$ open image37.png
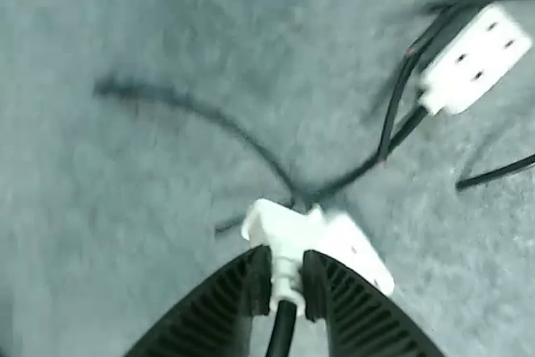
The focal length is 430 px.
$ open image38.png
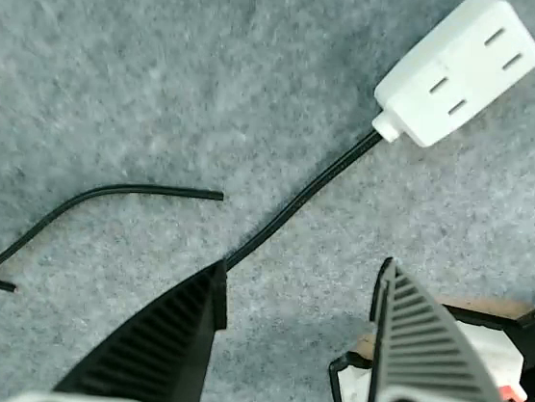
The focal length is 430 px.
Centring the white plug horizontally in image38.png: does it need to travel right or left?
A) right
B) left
B
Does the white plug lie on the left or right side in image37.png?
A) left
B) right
B
